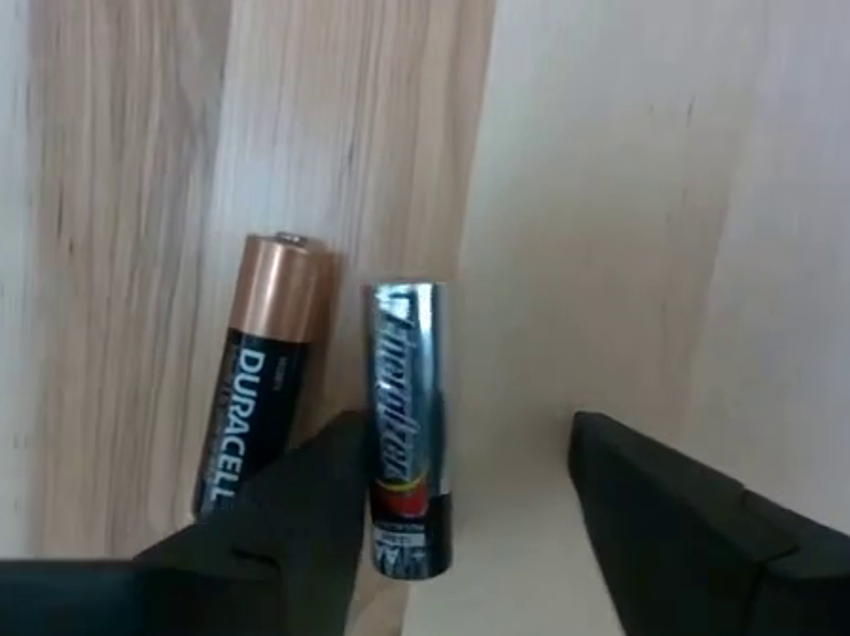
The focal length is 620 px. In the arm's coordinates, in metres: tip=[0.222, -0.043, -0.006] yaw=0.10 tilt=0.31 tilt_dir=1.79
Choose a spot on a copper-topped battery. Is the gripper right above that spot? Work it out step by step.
Copper-topped battery: at (254, 373)
Spot straight below the gripper: (467, 447)
Gap right in the picture ≈ -0.034 m
Gap up in the picture ≈ 0.014 m
Picture right, in the arm's axes = (cos(yaw), sin(yaw)) = (cos(0.10), sin(0.10)) = (0.995, 0.100)
Picture up, in the arm's axes = (-sin(yaw), cos(yaw)) = (-0.100, 0.995)
Move = gap right × picture right + gap up × picture up = -0.034 × (0.995, 0.100) + 0.014 × (-0.100, 0.995) = (-0.035, 0.011) m
Goal = tip + move = (0.222, -0.043) + (-0.035, 0.011) = (0.187, -0.032) m
Distance to move = √((-0.035)² + 0.011²) = 0.037 m
Lined up (within 0.02 m)? 0.037 ≥ 0.02, so no
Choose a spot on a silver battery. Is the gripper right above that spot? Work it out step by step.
Silver battery: at (409, 426)
Spot straight below the gripper: (467, 447)
Gap right in the picture ≈ -0.009 m
Gap up in the picture ≈ 0.006 m
Picture right, in the arm's axes = (cos(yaw), sin(yaw)) = (cos(0.10), sin(0.10)) = (0.995, 0.100)
Picture up, in the arm's axes = (-sin(yaw), cos(yaw)) = (-0.100, 0.995)
Move = gap right × picture right + gap up × picture up = -0.009 × (0.995, 0.100) + 0.006 × (-0.100, 0.995) = (-0.010, 0.005) m
Goal = tip + move = (0.222, -0.043) + (-0.010, 0.005) = (0.212, -0.038) m
Distance to move = √((-0.010)² + 0.005²) = 0.011 m
Lined up (within 0.02 m)? 0.011 < 0.02, so yes
